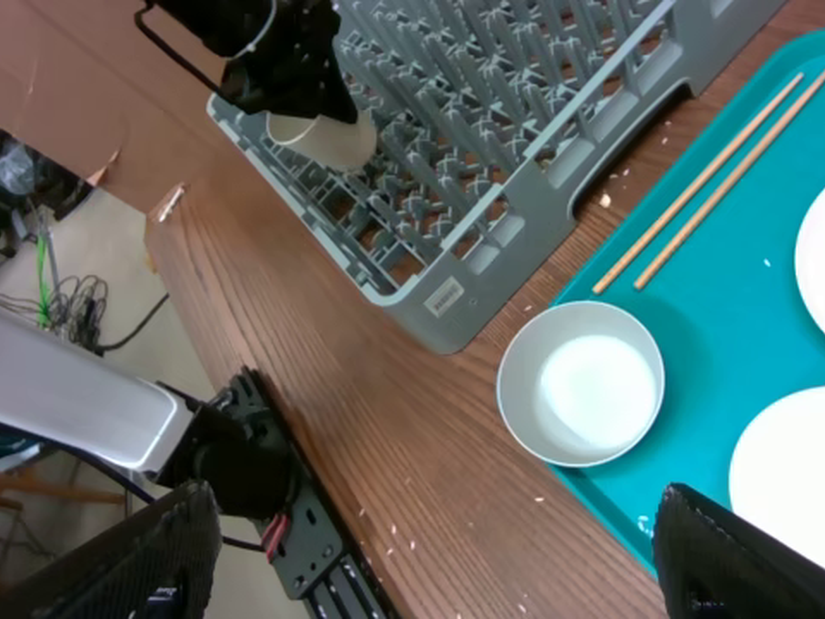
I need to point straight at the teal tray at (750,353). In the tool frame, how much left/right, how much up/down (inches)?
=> Right by 8.6 inches, down by 4.7 inches.
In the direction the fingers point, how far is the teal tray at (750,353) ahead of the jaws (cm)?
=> 26.9 centimeters.
